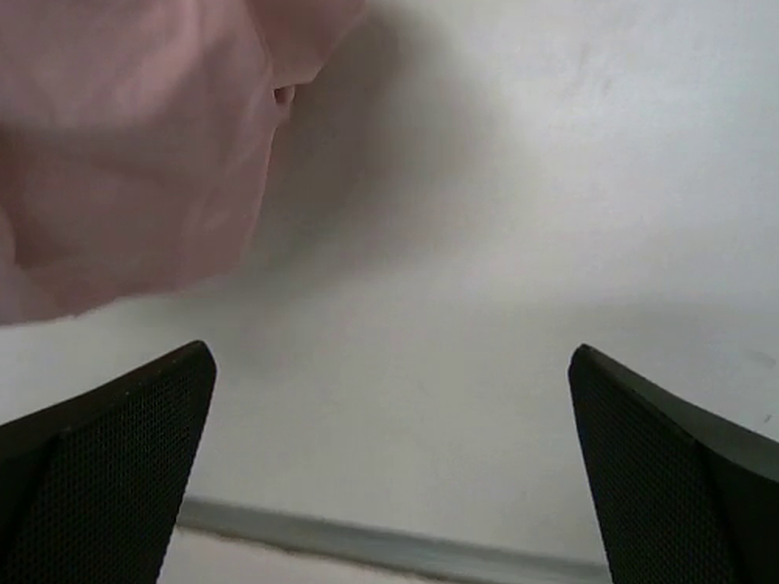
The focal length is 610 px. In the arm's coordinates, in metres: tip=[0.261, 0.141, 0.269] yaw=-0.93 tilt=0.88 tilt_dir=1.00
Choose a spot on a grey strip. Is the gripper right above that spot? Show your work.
Grey strip: at (519, 573)
Going straight down, the gripper lands at: (567, 281)
Gap right in the picture ≈ -0.025 m
Gap up in the picture ≈ -0.204 m
Picture right, in the arm's axes = (cos(yaw), sin(yaw)) = (cos(-0.93), sin(-0.93)) = (0.598, -0.802)
Picture up, in the arm's axes = (-sin(yaw), cos(yaw)) = (0.802, 0.598)
Move = gap right × picture right + gap up × picture up = -0.025 × (0.598, -0.802) + (-0.204) × (0.802, 0.598) = (-0.179, -0.102) m
Goal = tip + move = (0.261, 0.141) + (-0.179, -0.102) = (0.082, 0.039) m
Distance to move = √((-0.179)² + (-0.102)²) = 0.206 m
Lined up (within 0.02 m)? 0.206 ≥ 0.02, so no
